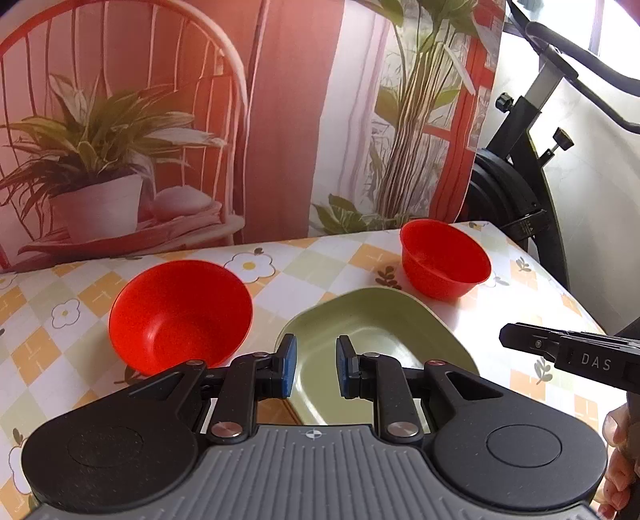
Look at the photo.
Is the point at <122, 293> in front of the point at <554, 190>, as seen from the camera? Answer yes or no. Yes.
Could you estimate how far the green plate @ <376, 332> is from the camera in cm? Number only. If it isn't there, say "skip". 26.0
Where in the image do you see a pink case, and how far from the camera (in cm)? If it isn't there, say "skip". skip
So how far away from us is the point at <178, 380> in this picture in cm? Number only. 8.4
